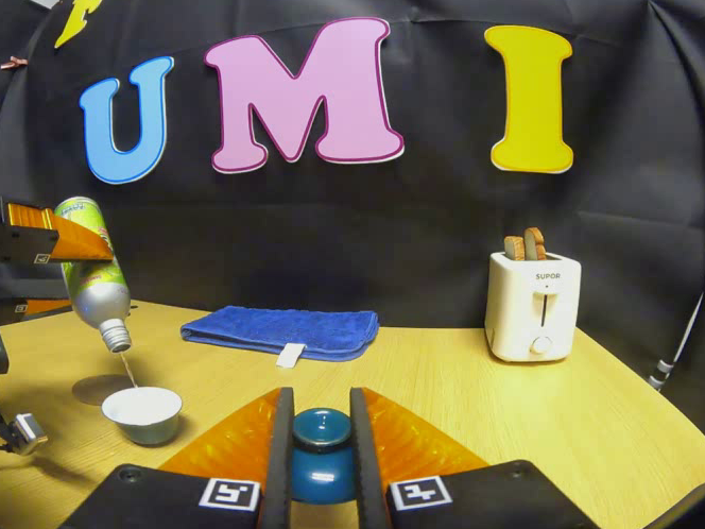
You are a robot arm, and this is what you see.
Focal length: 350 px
Query: what is distance between the blue teacup lid near (321, 458) and pixel (320, 438)
Result: 0.3 inches.
Query: what is distance between pixel (487, 360) and pixel (509, 411)
(A) 25.5 inches
(B) 12.5 inches
(C) 3.0 inches
(D) 6.1 inches
Result: D
Query: what is distance between pixel (570, 251) and pixel (63, 72)
(A) 126.5 inches
(B) 27.5 inches
(C) 12.8 inches
(D) 59.0 inches
Result: D
Query: what is distance between pixel (107, 410) and pixel (95, 118)
(A) 10.0 inches
(B) 34.4 inches
(C) 5.4 inches
(D) 18.5 inches
Result: B
